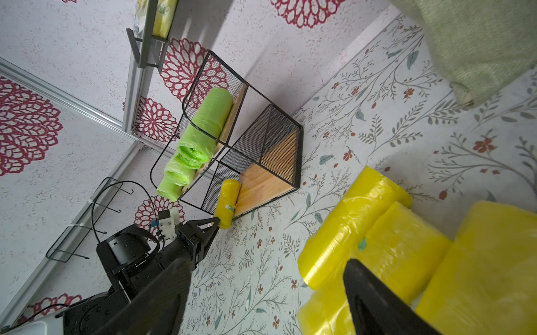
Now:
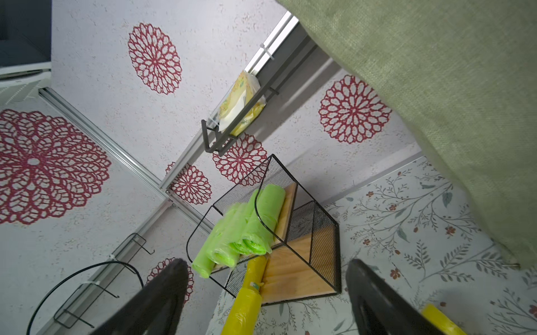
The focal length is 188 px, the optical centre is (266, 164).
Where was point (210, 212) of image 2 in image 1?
hidden
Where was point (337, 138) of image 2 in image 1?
[296, 23]
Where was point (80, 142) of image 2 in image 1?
[12, 91]
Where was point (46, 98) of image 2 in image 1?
out of view
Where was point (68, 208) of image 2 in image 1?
[25, 162]
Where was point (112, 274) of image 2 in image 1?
[95, 215]
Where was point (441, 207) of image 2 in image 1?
[403, 71]
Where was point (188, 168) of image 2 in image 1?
[144, 102]
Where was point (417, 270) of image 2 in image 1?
[368, 145]
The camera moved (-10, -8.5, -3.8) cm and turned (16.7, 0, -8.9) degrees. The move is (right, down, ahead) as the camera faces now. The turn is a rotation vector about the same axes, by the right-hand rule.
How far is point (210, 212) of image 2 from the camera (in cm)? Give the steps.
In image 1: hidden, so can't triangulate
Estimated depth ≈ 85.6 cm
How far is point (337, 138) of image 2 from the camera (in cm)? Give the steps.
In image 1: (296, 23)
Lens distortion: small, but non-square pixels can throw off triangulation
Estimated depth ≈ 53.5 cm
